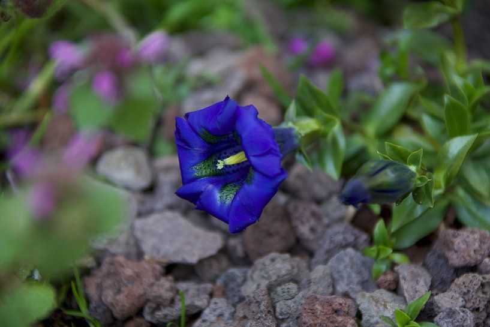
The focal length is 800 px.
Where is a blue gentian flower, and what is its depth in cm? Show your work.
Position in the image: (228, 162)
Edge pixels: (210, 106), (248, 225)
Apparent span = sqrt((248 - 210)^2 + (225 - 106)^2) = 125 px
Actual span: about 4.4 cm
Depth = focal length * actual span / apparent span = 800 * 4.4 / 125 = 28.2 cm
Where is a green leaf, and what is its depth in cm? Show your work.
Position in the image: (333, 151)
Edge pixels: (330, 175), (336, 118)
Apparent span = sqrt((336 - 330)^2 + (175 - 118)^2) = 57 px
Actual span: about 2.3 cm
Depth = focal length * actual span / apparent span = 800 * 2.3 / 57 = 32.3 cm
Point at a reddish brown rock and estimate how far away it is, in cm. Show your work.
Position in the image: (122, 285)
Edge pixels: (87, 294), (161, 273)
Apparent span = sqrt((161 - 87)^2 + (294 - 273)^2) = 77 px
Actual span: about 2.9 cm
Depth = focal length * actual span / apparent span = 800 * 2.9 / 77 = 30.1 cm
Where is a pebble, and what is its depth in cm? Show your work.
Position in the image: (175, 239)
Edge pixels: (134, 230), (220, 248)
Apparent span = sqrt((220 - 134)^2 + (248 - 230)^2) = 88 px
Actual span: about 3.5 cm
Depth = focal length * actual span / apparent span = 800 * 3.5 / 88 = 31.8 cm
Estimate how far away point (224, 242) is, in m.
0.33
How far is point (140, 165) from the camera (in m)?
0.36
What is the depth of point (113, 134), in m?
0.38
